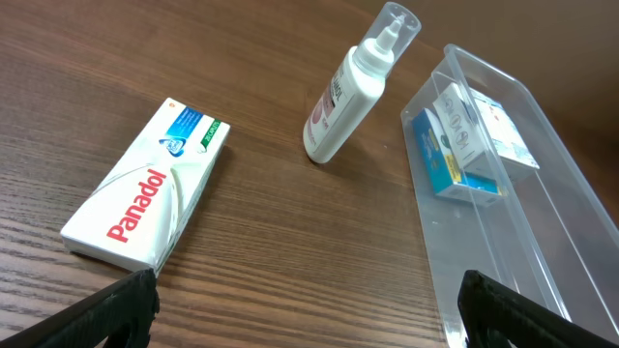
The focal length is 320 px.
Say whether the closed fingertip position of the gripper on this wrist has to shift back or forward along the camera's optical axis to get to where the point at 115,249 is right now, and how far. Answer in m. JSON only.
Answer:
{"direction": "forward", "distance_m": 0.073}

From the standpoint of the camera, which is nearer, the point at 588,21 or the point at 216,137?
the point at 216,137

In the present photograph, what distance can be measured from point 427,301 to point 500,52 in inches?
22.30

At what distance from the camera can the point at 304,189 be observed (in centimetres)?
27.6

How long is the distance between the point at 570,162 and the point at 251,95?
1.072 ft

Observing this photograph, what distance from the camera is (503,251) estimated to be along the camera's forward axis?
0.724ft

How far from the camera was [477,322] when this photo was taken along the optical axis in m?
0.085

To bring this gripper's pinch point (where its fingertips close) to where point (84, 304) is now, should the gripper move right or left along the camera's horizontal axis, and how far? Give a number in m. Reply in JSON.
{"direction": "left", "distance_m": 0.050}

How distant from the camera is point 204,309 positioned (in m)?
0.191

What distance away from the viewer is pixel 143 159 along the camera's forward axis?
0.200m

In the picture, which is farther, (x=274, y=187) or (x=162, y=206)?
(x=274, y=187)

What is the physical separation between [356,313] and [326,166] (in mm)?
134

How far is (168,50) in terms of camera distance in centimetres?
30.0

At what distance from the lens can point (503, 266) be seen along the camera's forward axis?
0.218 metres

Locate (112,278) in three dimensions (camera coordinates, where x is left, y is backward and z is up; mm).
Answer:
(114, -179, -60)

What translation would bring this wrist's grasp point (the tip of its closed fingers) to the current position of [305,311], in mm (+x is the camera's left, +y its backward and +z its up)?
(3, -122, -61)

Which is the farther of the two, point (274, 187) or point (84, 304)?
point (274, 187)

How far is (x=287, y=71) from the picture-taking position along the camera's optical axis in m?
0.363

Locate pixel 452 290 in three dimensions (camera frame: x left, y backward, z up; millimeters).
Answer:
(-117, -257, -95)

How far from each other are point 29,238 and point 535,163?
0.423 meters

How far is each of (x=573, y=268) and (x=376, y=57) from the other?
259 mm

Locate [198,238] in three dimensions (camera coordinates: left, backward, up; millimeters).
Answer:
(76, -213, -43)

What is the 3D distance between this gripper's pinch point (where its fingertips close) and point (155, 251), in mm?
119

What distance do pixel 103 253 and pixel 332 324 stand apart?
15.1cm

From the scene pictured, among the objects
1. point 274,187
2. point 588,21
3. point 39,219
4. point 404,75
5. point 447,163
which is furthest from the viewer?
point 588,21

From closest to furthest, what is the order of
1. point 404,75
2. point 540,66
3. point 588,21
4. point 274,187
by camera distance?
point 274,187
point 404,75
point 588,21
point 540,66

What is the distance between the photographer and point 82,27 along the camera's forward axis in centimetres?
27.0
